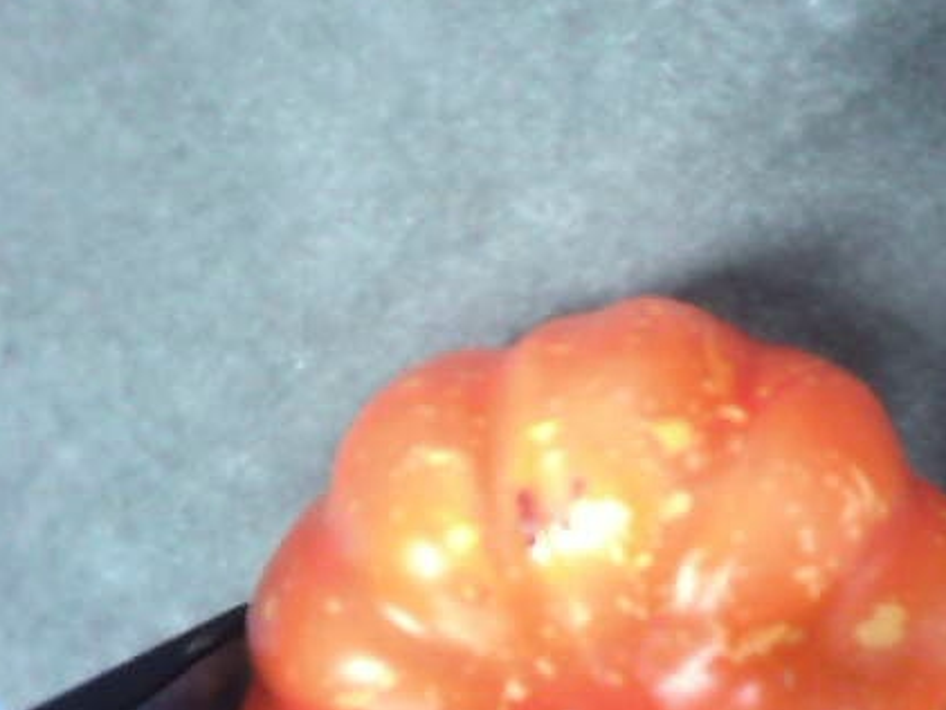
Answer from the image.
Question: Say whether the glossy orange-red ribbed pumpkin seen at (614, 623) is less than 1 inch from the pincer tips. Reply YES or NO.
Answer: NO

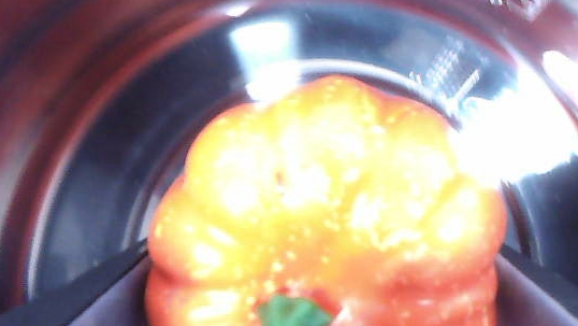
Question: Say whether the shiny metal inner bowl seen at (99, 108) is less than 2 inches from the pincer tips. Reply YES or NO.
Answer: NO

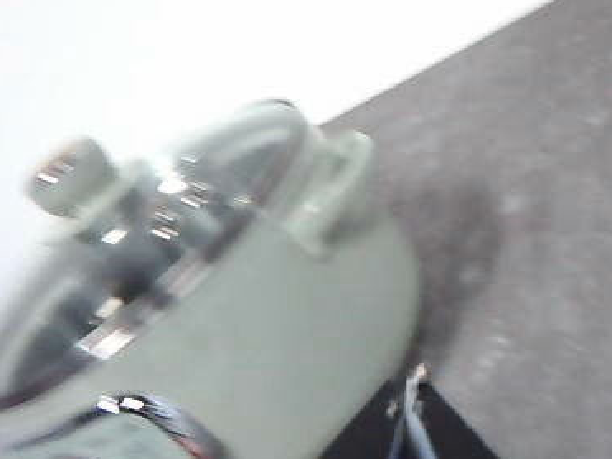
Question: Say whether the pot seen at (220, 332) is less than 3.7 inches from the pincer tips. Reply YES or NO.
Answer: NO

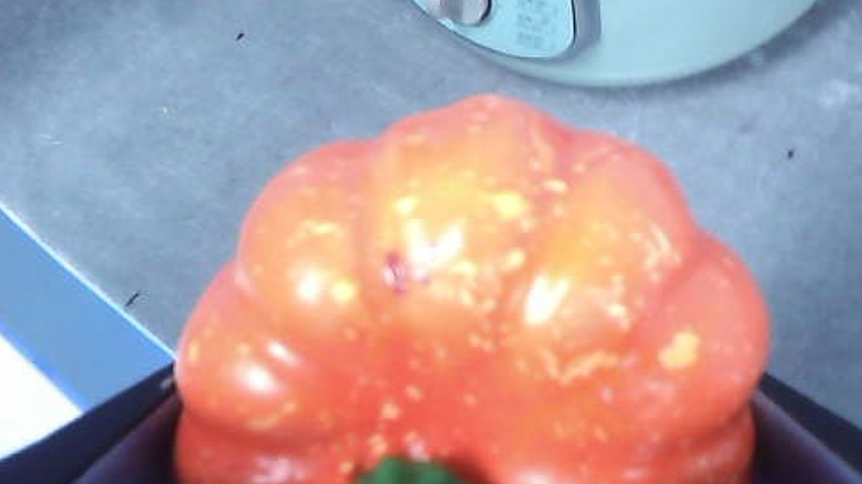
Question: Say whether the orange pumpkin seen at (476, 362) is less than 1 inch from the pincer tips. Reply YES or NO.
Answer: NO

